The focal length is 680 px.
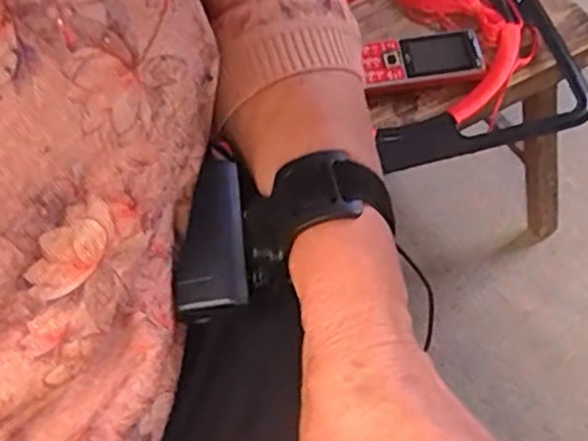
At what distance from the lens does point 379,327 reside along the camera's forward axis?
0.265 metres

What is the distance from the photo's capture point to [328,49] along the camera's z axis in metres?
0.327

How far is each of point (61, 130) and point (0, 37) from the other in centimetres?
3.0

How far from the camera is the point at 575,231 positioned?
890 millimetres

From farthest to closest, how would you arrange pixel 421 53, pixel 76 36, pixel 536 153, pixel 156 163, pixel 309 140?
pixel 536 153 → pixel 421 53 → pixel 309 140 → pixel 156 163 → pixel 76 36

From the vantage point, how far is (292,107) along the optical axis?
0.311 meters

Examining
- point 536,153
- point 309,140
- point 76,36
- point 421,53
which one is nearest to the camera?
point 76,36

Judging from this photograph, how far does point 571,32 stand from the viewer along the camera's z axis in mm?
673

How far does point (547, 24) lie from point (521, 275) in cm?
34.1

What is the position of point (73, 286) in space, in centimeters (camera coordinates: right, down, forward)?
(-7.6, 2.3, 24.4)

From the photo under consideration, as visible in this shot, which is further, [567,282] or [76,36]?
[567,282]

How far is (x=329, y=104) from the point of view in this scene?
31.6cm

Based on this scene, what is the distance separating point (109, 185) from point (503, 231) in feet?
2.486

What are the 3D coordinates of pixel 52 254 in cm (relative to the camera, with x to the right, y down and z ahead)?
(-8.0, 1.2, 23.7)

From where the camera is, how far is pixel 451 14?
678mm

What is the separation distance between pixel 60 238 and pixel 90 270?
0.054 ft

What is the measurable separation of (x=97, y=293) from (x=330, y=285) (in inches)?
3.41

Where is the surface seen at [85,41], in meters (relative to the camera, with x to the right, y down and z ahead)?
(-0.066, -0.057, 0.229)

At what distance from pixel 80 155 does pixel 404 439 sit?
0.485ft

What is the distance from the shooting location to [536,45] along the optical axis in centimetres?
65.5

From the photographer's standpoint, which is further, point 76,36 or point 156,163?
point 156,163

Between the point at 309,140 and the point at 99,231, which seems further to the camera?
the point at 309,140

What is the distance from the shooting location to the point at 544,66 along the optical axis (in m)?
0.650
